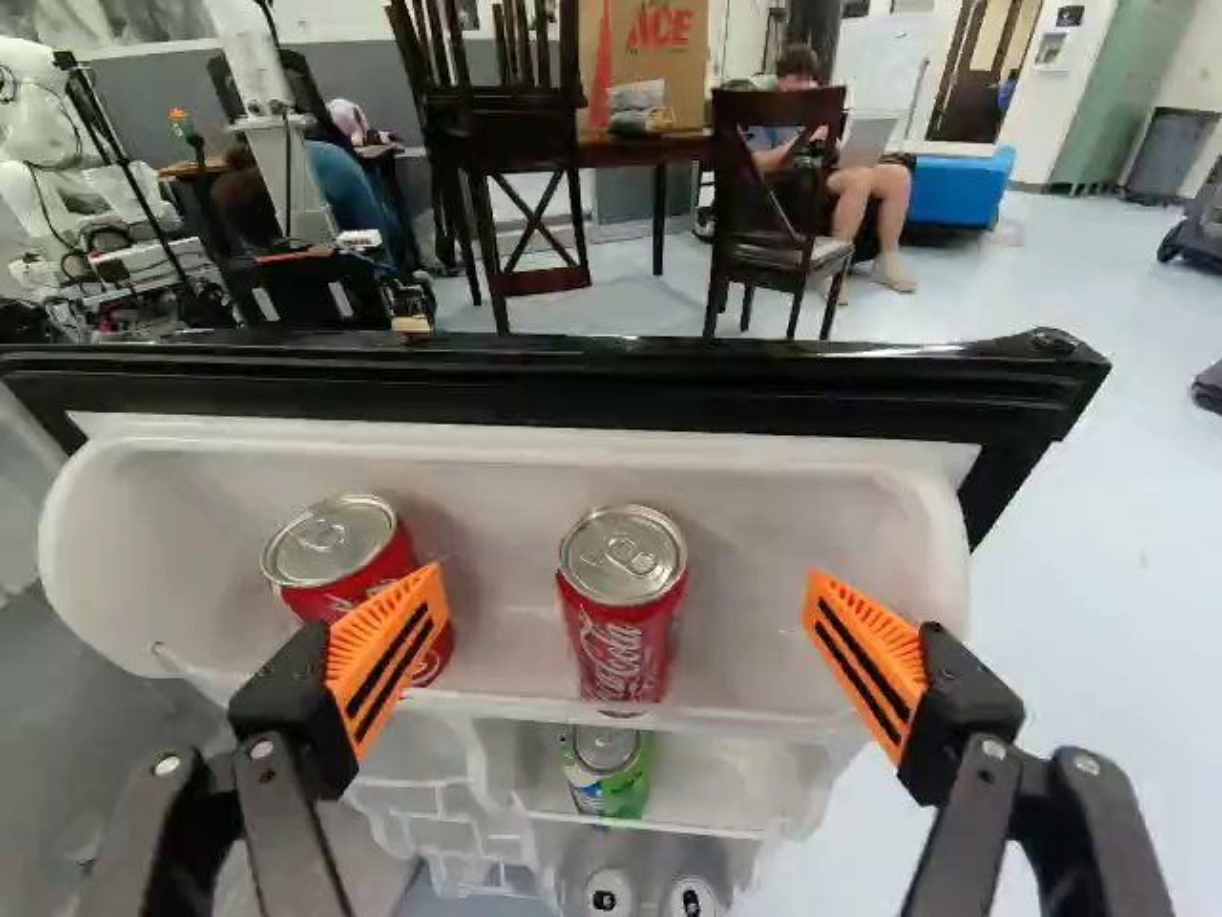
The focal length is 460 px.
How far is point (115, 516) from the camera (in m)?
0.199
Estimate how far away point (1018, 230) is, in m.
3.731
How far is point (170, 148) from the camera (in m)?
2.217
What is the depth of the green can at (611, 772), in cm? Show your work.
Physical size ≈ 5.7 cm
Opposite edges: (563, 769), (648, 776)
Apparent size = √((648 - 563)² + (776 - 769)²) = 85 px
Depth = focal length · physical size / apparent size = 460 · 5.7 / 85 = 30.8 cm
